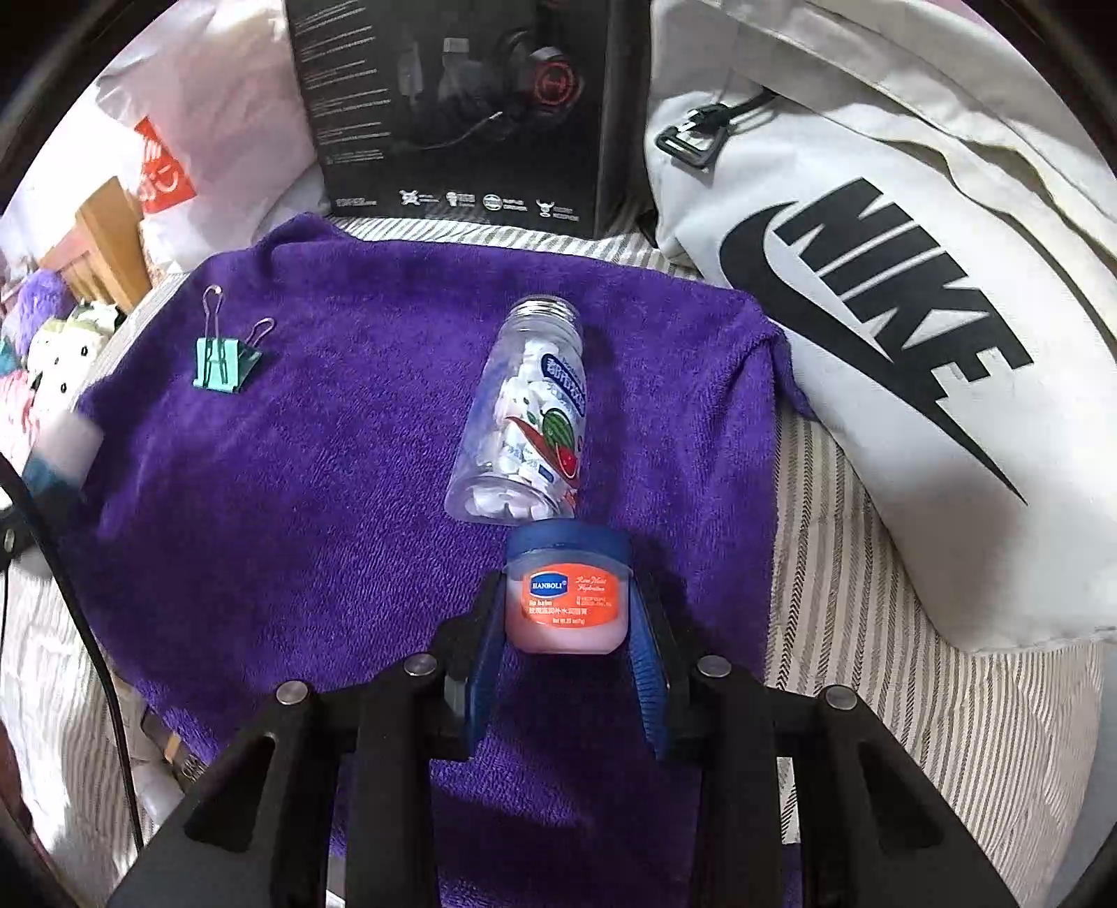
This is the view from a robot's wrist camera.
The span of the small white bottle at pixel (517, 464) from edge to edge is 36 millimeters.
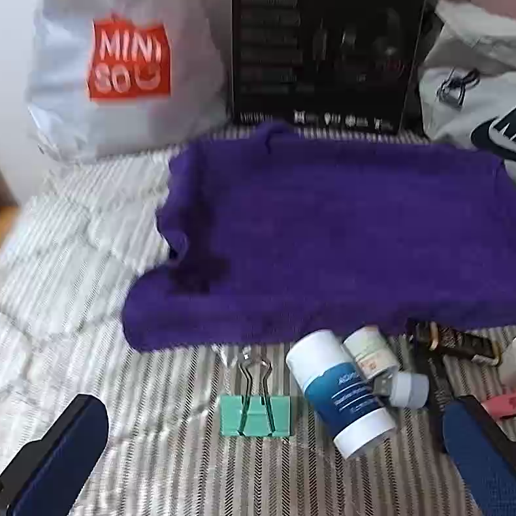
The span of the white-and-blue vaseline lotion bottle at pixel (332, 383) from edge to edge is 33 millimeters.
